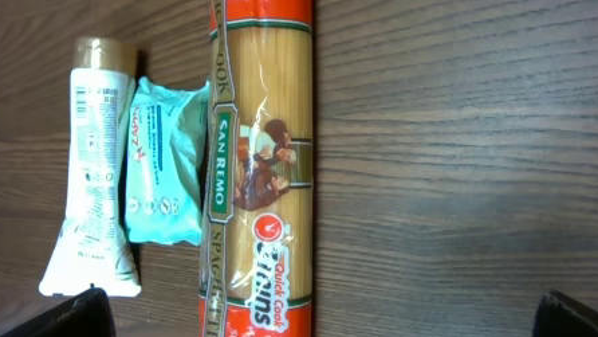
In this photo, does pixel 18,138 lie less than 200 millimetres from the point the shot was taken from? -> no
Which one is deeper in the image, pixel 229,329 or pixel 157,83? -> pixel 157,83
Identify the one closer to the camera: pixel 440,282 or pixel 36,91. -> pixel 440,282
